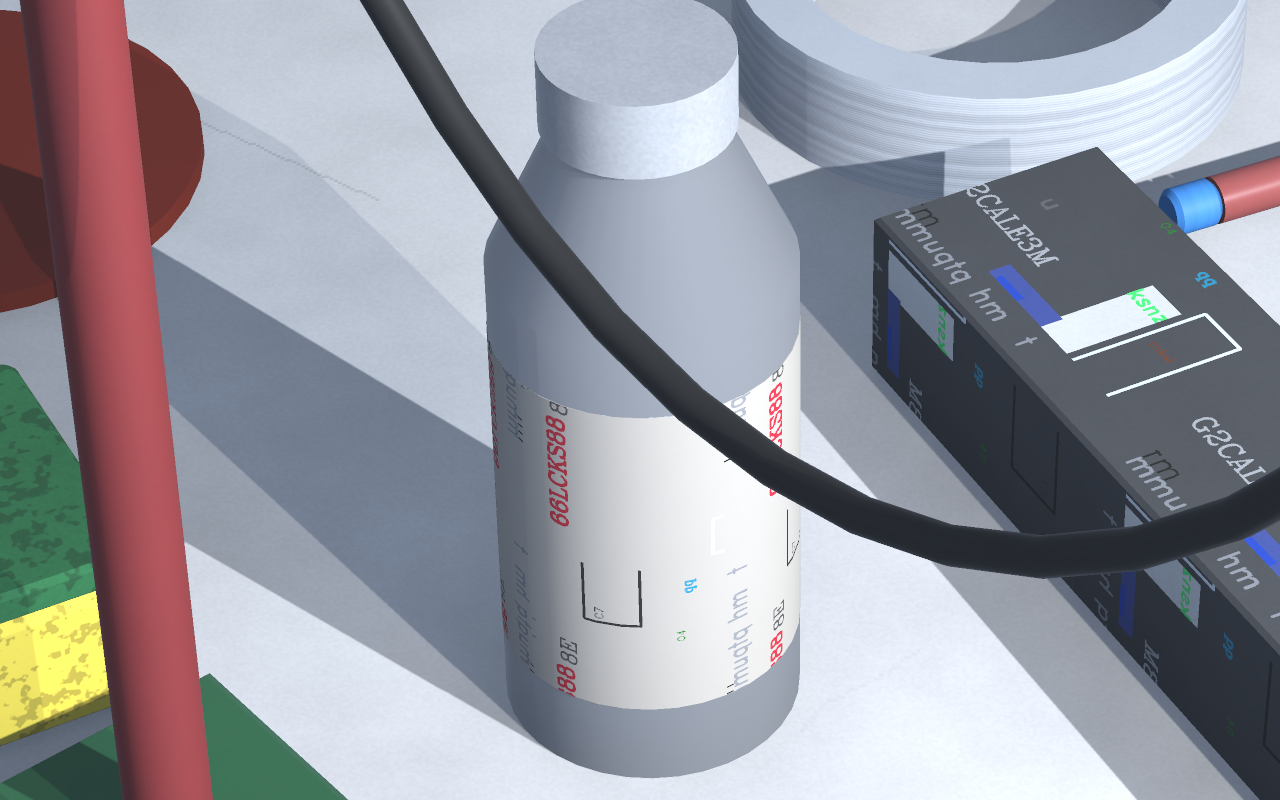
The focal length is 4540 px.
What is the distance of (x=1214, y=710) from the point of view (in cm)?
72.3

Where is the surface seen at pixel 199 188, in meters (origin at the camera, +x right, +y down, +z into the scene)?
(-0.083, -0.040, 0.854)

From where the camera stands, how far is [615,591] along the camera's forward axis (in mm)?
702

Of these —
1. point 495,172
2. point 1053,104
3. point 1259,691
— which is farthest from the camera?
point 1053,104

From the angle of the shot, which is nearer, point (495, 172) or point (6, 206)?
point (495, 172)

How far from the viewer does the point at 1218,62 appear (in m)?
0.851

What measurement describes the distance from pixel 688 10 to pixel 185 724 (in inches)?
5.12

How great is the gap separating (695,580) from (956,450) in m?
0.096

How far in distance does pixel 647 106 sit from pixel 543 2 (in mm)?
248

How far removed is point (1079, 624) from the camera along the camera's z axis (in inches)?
29.64

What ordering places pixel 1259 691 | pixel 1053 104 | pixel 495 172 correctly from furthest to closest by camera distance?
pixel 1053 104
pixel 1259 691
pixel 495 172

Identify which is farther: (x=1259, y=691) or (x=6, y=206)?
(x=6, y=206)

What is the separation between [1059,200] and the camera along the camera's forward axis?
78.8 cm

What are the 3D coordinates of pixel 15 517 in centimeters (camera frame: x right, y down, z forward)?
(-10.0, 1.9, 73.0)

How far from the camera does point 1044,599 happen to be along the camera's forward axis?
75.8cm

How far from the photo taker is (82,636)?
0.728 meters

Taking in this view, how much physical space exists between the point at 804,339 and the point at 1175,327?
8.1cm

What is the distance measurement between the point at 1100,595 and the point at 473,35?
0.679 ft

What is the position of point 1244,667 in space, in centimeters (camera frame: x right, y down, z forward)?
(9.4, 4.2, 70.9)

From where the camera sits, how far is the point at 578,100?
25.89 inches

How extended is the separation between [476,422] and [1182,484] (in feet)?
0.445

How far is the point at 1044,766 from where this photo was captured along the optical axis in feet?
2.384

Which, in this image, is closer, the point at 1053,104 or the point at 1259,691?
the point at 1259,691
